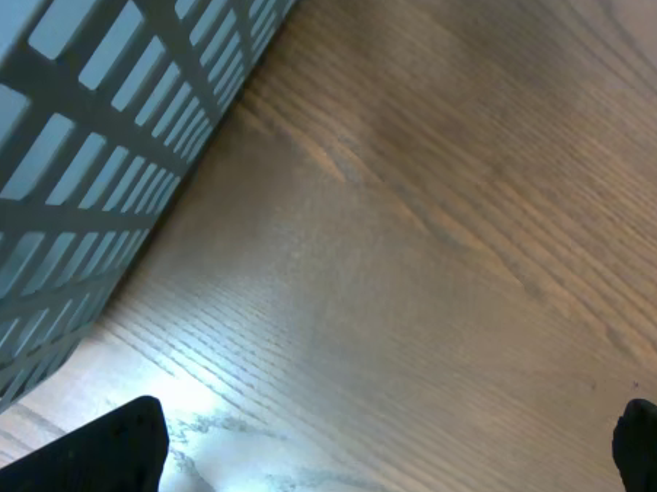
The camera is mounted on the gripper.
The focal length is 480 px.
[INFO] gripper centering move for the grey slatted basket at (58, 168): Left by 10 cm / up by 3 cm.
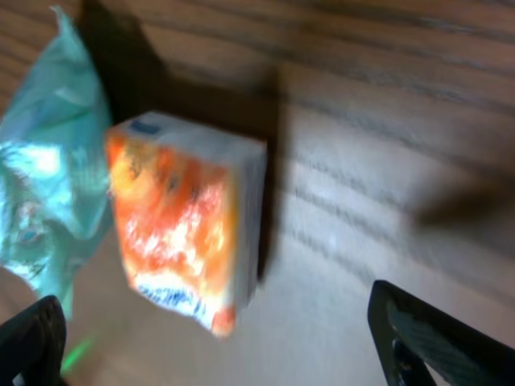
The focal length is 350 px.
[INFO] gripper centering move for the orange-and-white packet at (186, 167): Left by 1 cm / up by 3 cm.
